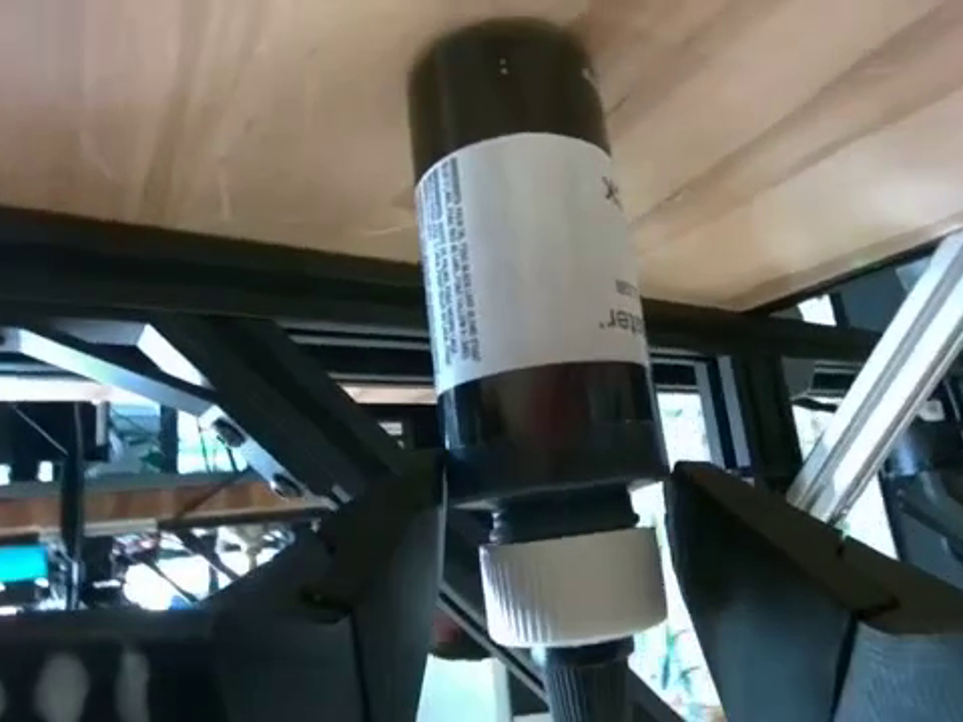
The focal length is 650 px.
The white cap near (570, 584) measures 1.4 cm across.
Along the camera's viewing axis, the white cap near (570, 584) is 9.0 cm out.
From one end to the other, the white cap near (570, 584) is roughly 2.5 cm.
